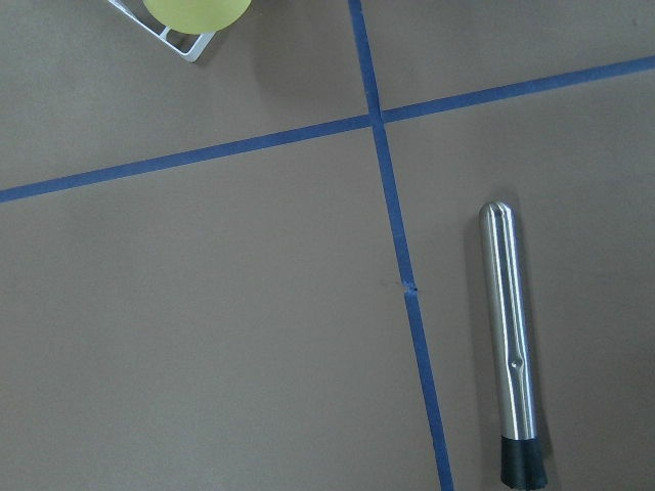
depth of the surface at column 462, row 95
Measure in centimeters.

36.8 cm

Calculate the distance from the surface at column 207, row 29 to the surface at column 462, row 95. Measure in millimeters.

193 mm

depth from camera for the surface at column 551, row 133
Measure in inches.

14.3 in

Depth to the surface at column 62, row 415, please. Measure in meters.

0.392 m

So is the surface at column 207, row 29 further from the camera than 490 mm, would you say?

no

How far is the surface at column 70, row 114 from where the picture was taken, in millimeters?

389 mm

